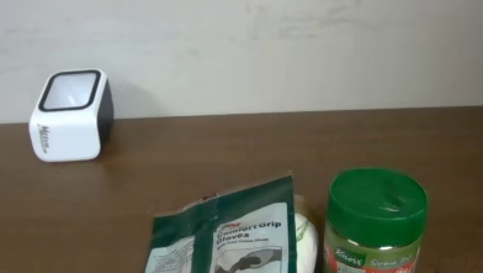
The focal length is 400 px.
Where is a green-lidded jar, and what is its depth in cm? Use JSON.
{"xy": [377, 208], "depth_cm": 26.4}
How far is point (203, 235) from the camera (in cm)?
32.9
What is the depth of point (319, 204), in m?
0.412
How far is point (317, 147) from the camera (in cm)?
52.0
